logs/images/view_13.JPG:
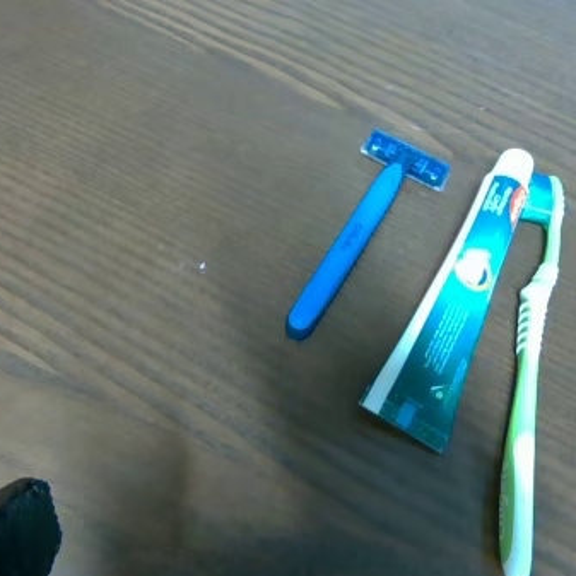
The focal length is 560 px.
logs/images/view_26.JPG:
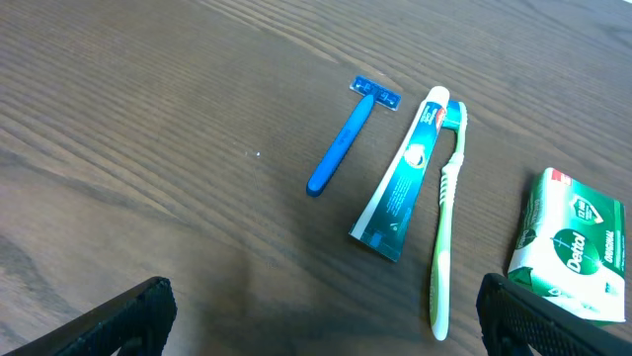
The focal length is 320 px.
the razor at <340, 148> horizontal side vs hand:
right
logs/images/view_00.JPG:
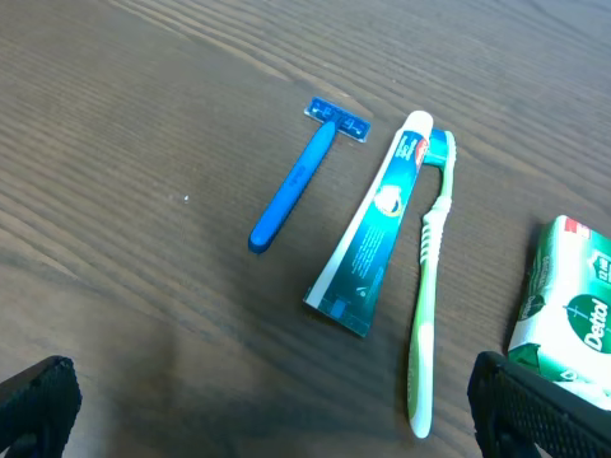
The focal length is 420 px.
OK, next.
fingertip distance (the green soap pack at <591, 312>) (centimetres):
17.8
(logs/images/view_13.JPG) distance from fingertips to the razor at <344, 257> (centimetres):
14.4
